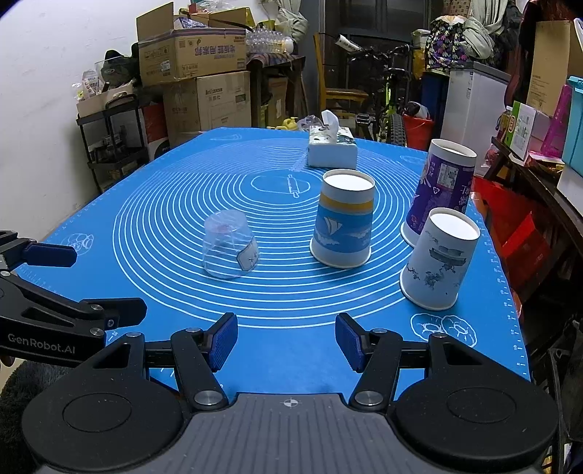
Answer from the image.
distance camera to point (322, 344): 0.21 meters.
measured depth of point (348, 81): 2.69 meters.
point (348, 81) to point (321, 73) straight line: 1.22 meters.
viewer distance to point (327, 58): 2.21 meters.
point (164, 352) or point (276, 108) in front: Point (164, 352).
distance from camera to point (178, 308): 0.24 meters.
